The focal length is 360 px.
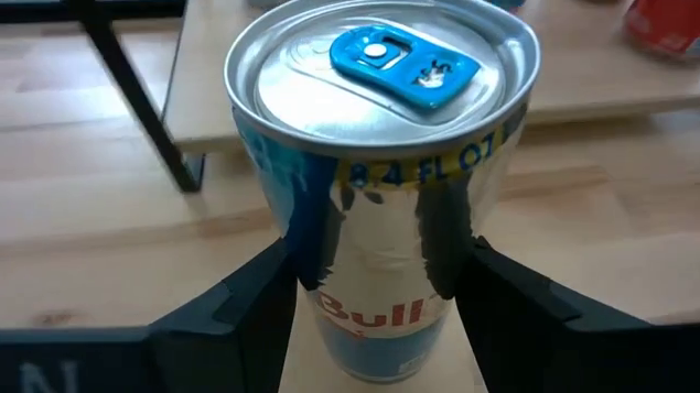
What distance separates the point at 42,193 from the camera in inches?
8.49

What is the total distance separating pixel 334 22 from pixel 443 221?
0.162ft

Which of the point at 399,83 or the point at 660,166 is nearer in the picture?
the point at 399,83

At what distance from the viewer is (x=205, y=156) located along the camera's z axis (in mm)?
238

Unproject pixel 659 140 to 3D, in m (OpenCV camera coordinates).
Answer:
(0.230, -0.042, 0.263)

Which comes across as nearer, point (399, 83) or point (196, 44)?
point (399, 83)

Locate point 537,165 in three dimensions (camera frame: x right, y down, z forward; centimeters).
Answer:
(12.9, -2.1, 24.4)

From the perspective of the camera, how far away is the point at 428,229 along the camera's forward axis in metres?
0.068

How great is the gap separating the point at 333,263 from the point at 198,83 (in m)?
0.187

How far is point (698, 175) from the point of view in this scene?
0.800 ft

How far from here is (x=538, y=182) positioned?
23.6 cm

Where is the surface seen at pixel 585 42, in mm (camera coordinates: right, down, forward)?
(170, -111, 254)

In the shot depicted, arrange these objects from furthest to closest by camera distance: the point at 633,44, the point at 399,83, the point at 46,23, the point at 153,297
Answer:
the point at 46,23 > the point at 633,44 > the point at 153,297 > the point at 399,83

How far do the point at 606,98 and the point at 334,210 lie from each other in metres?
0.230

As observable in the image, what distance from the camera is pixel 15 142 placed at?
0.784 ft

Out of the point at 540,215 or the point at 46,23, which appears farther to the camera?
the point at 46,23

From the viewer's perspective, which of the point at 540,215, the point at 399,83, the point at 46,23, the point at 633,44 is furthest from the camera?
the point at 46,23

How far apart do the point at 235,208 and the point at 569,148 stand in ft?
0.769

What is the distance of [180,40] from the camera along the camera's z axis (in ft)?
0.806

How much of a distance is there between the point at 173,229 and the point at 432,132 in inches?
7.45

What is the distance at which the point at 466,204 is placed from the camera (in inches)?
2.63

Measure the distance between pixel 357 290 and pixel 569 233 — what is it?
0.606 ft

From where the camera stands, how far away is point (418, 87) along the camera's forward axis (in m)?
0.062
